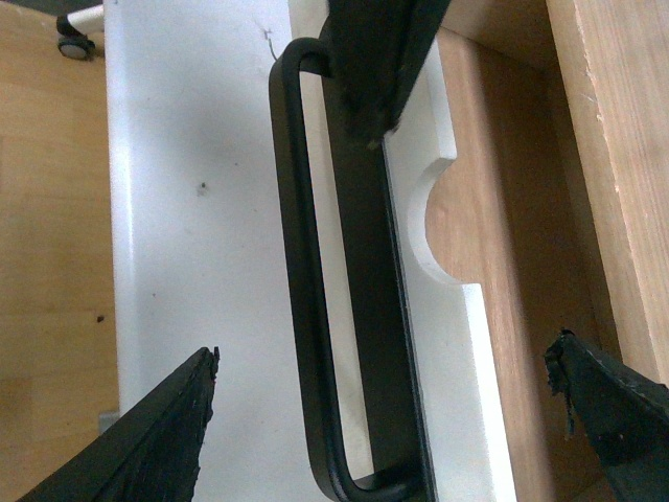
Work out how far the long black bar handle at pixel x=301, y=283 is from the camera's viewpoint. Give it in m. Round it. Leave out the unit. 0.14
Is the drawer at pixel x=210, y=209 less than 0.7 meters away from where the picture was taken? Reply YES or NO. YES
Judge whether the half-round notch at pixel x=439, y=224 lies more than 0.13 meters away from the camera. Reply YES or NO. YES
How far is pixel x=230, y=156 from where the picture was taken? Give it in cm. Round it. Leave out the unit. 31
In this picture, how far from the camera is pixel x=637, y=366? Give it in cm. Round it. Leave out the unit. 16
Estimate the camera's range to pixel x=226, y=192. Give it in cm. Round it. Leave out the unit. 30
